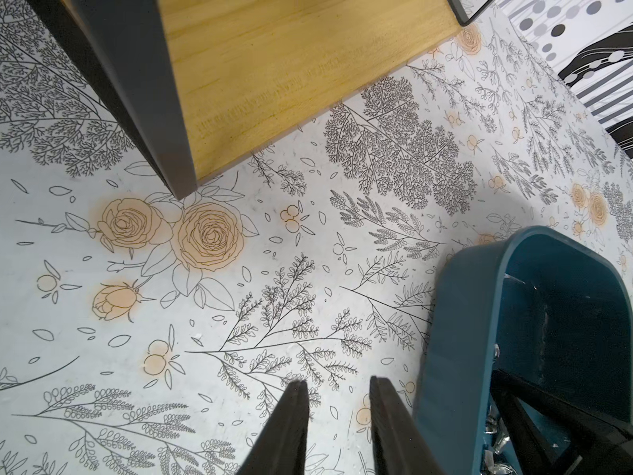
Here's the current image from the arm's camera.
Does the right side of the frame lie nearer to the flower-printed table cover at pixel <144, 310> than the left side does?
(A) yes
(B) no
B

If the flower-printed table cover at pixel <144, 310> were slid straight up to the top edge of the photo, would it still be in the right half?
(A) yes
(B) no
B

